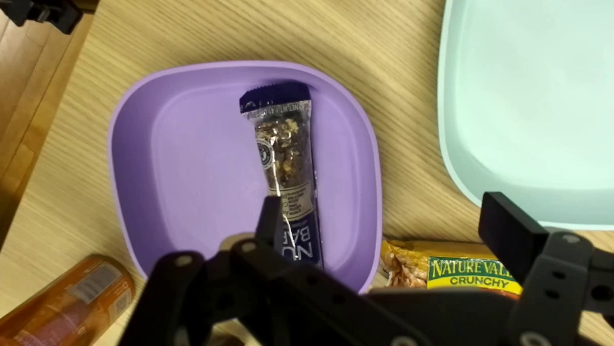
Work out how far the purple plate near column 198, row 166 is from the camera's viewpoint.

around 27.5 centimeters

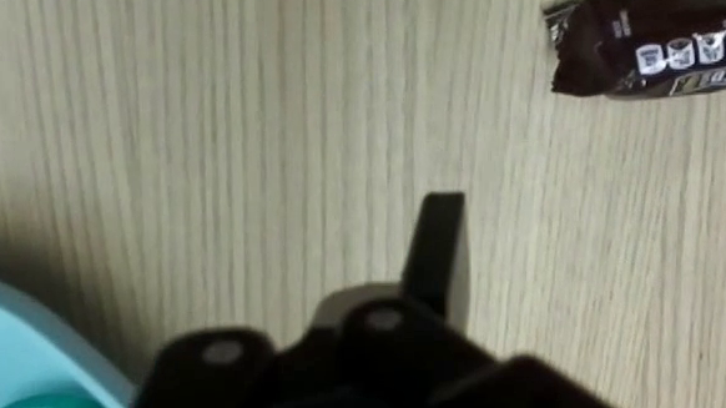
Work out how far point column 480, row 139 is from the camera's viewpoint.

around 27.9 centimeters

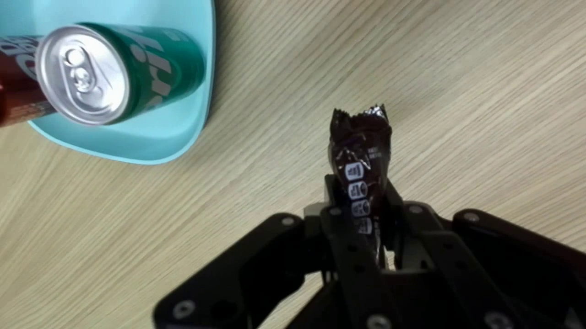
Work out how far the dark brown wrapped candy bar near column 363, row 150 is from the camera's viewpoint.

around 14.1 centimeters

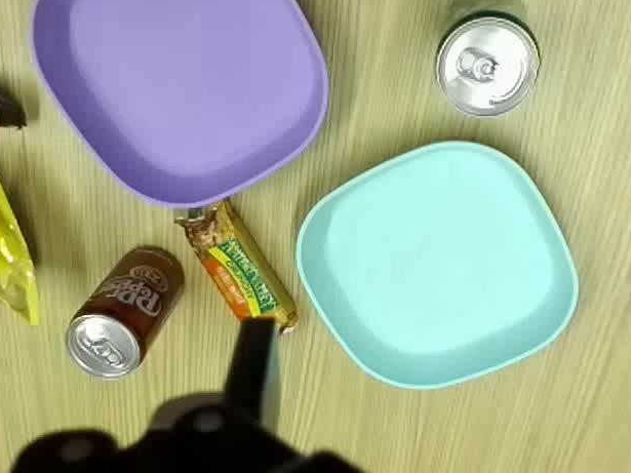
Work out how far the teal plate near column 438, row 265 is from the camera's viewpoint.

around 57.0 centimeters

